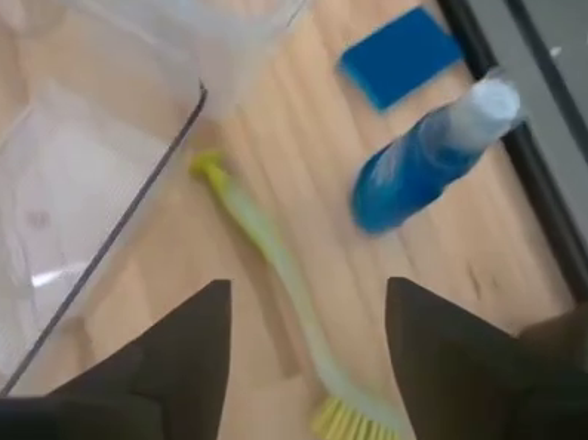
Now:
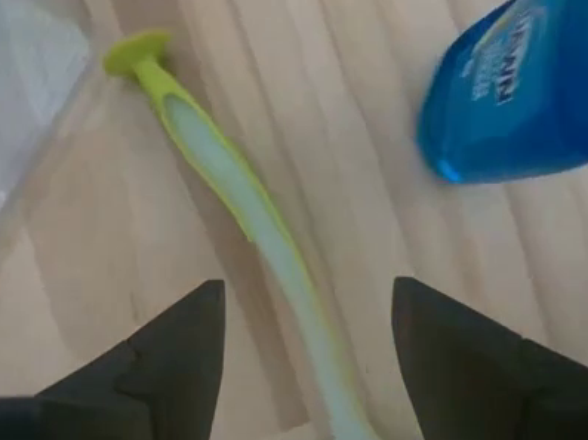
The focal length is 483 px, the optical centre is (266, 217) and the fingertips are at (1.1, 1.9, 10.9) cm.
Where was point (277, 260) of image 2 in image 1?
[284, 275]
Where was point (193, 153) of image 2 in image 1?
[234, 214]
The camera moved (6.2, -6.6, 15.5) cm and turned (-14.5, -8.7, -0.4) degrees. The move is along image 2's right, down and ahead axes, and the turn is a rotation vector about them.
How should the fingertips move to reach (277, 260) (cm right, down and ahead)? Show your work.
Same point in image 1: (284, 275)
Lens distortion: small
With the camera's turn undone = (284, 275) rotated by (14.5, 8.7, 0.4) degrees = (359, 152)
Parallax in y = 152 - 260 = -108 px
Pixels from centre = 152 - 217 = -65 px
Depth = (focal length * move down - pixels from centre * move ahead) / parallax = (483 * (-6.6) - (-65) * 15.5) / (-108) = (-3187.8 - (-1007.5)) / (-108) = -2180.3 / (-108) = 20.2 cm
Right of the camera = (x - centre x) * depth / focal length = (277 - 266) * 20.2 / 483 = 0.5 cm
Down from the camera = (y - centre y) * depth / focal length = (260 - 217) * 20.2 / 483 = 1.8 cm
From the fingertips = (right, down, depth) - fingertips = (0.5, 1.8, 20.2) - (1.1, 1.9, 10.9) = (-0.6, -0.1, 9.3) cm
Is that point where the fingertips would close? no
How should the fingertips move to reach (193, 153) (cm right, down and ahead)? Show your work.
Same point in image 1: (234, 214)
Lens distortion: small
With the camera's turn undone = (234, 214) rotated by (14.5, 8.7, 0.4) degrees = (309, 89)
Parallax in x = 309 - 193 = 116 px
Pixels from centre = 309 - 266 = 43 px
Depth = (focal length * move right - pixels from centre * move ahead) / parallax = (483 * 6.2 - 43 * 15.5) / 116 = (2994.6 - 666.5) / 116 = 2328.1 / 116 = 20.1 cm
Right of the camera = (x - centre x) * depth / focal length = (193 - 266) * 20.1 / 483 = -3.0 cm
Down from the camera = (y - centre y) * depth / focal length = (153 - 217) * 20.1 / 483 = -2.7 cm
From the fingertips = (right, down, depth) - fingertips = (-3.0, -2.7, 20.1) - (1.1, 1.9, 10.9) = (-4.1, -4.6, 9.2) cm
Is that point where the fingertips would close? no
